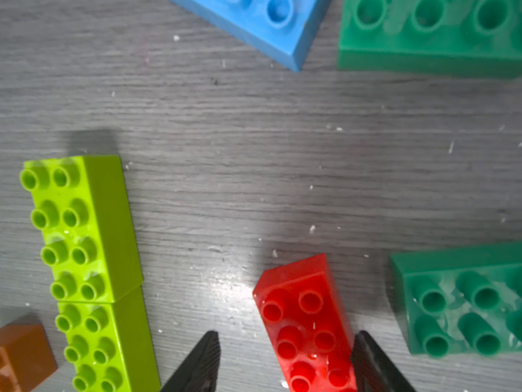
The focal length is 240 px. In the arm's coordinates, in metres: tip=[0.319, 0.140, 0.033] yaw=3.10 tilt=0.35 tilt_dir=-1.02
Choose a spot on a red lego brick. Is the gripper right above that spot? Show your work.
Red lego brick: at (304, 330)
Where the gripper would land: (291, 342)
Offset right in the picture ≈ 0.006 m
Offset up in the picture ≈ 0.007 m
Picture right, in the arm's axes = (cos(yaw), sin(yaw)) = (cos(3.10), sin(3.10)) = (-0.999, 0.042)
Picture up, in the arm's axes = (-sin(yaw), cos(yaw)) = (-0.042, -0.999)
Move = offset right × picture right + offset up × picture up = 0.006 × (-0.999, 0.042) + 0.007 × (-0.042, -0.999) = (-0.006, -0.007) m
New position = tip + move = (0.319, 0.140) + (-0.006, -0.007) = (0.313, 0.133) m
Length of the move = √((-0.006)² + (-0.007)²) = 0.009 m
Lined up (within 0.02 m)? 0.009 < 0.02, so yes
